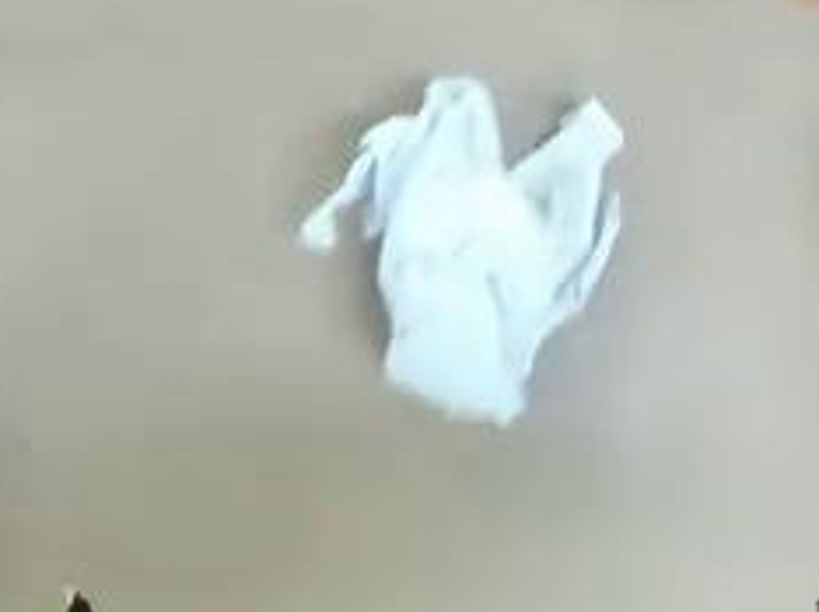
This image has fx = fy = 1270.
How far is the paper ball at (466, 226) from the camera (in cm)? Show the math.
Physical size ≈ 5.1 cm
Endpoints: (356, 161), (591, 300)
Apparent size = √((591 - 356)² + (300 - 161)²) = 273 px
Depth = focal length × physical size / apparent size = 1270 × 5.1 / 273 = 23.7 cm
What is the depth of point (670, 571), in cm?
25.7
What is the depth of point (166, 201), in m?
0.245
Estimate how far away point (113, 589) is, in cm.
24.6
